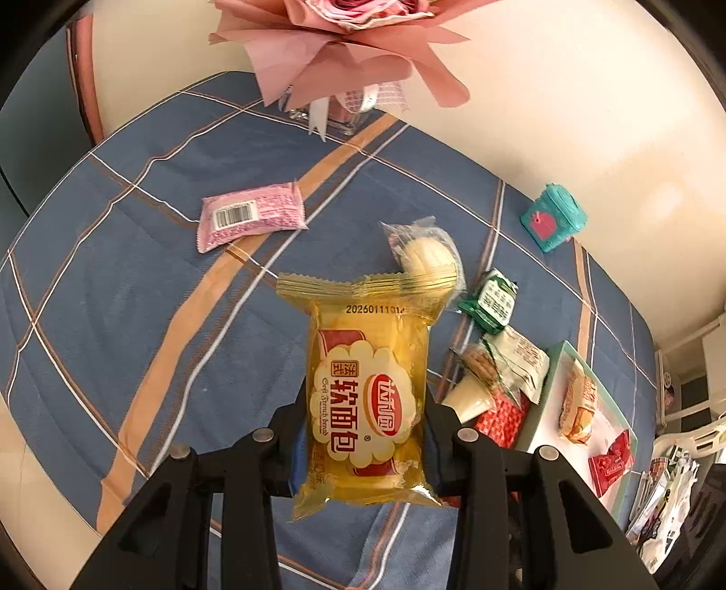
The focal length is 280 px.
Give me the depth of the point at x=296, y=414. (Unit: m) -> 0.083 m
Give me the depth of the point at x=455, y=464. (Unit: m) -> 0.066 m
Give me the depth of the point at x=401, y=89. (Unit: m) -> 0.249 m
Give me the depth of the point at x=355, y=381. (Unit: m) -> 0.081 m
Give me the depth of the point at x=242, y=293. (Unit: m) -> 0.220 m
